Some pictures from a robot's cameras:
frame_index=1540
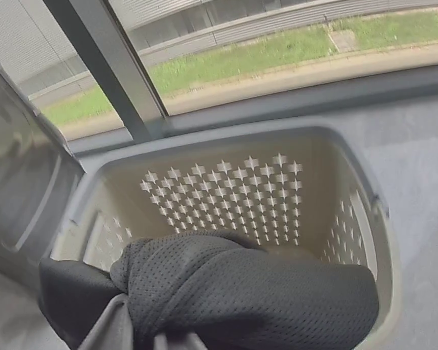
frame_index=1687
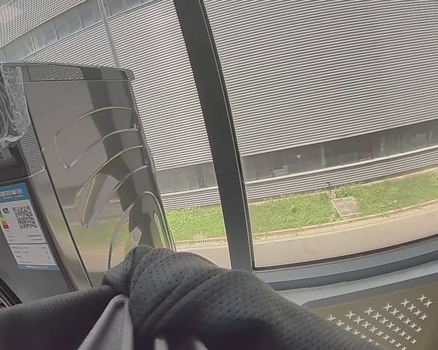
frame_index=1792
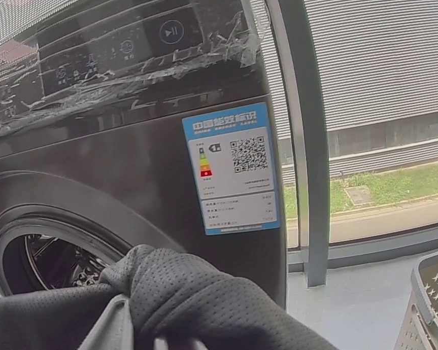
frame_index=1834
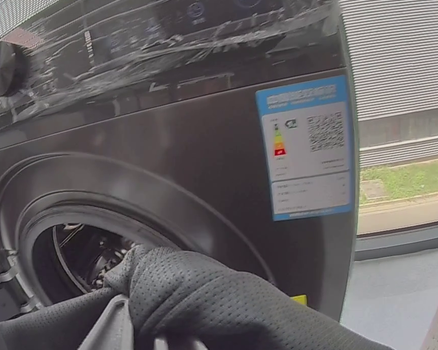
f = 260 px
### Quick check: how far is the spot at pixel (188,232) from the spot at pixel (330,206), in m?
0.134m

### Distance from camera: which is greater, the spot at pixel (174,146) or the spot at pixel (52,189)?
the spot at pixel (52,189)

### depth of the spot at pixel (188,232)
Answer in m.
0.265m

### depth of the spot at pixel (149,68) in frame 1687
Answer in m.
0.791m

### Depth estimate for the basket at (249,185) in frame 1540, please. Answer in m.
0.432m

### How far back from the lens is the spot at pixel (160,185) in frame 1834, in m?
0.240m

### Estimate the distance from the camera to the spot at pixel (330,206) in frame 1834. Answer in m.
0.226m

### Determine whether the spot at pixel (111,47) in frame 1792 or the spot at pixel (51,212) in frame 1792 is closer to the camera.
the spot at pixel (111,47) in frame 1792

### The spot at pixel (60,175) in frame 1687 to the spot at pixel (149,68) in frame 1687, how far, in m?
0.631m

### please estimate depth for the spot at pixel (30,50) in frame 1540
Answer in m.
0.671m

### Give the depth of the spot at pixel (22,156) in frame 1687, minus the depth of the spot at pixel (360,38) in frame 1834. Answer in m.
-0.533m

